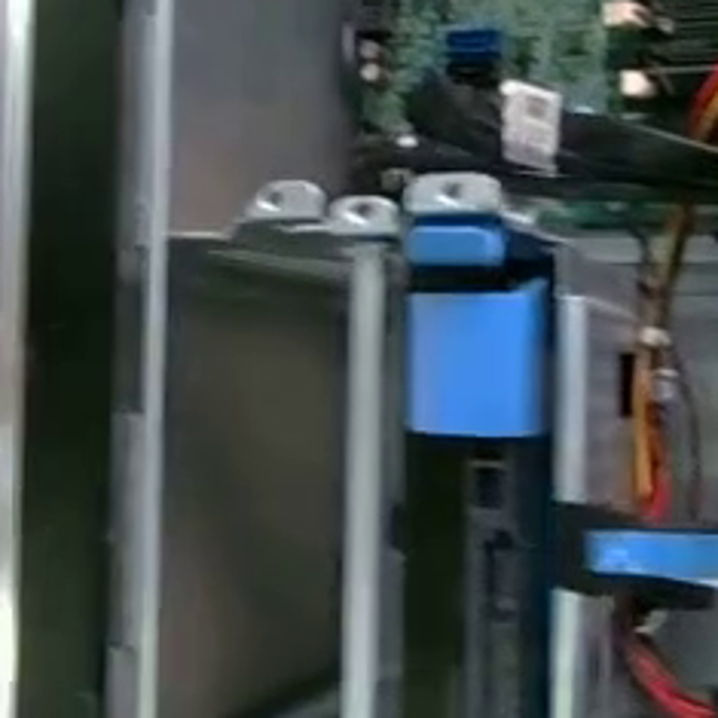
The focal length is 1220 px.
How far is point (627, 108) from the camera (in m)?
0.35
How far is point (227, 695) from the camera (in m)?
0.30
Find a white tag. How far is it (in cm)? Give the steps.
Location: (530, 111)
Endpoints: (531, 87), (531, 169)
Apparent span = 169 - 87 = 82 px
Actual span: about 2.1 cm
Distance = focal length * actual span / apparent span = 1220 * 2.1 / 82 = 31.2 cm
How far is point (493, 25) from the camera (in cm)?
36.8
